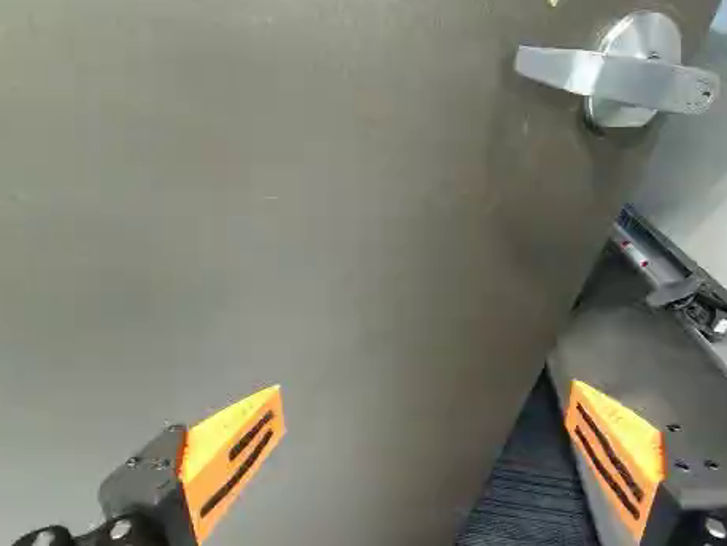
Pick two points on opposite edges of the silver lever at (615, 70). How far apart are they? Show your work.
Real size ≈ 7.5 cm
Opposite edges: (608, 32), (627, 126)
Apparent size = √((627 − 608)² + (126 − 32)²) = 96 px
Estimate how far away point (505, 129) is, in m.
0.30
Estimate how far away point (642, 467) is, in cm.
12.4
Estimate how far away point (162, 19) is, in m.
0.19
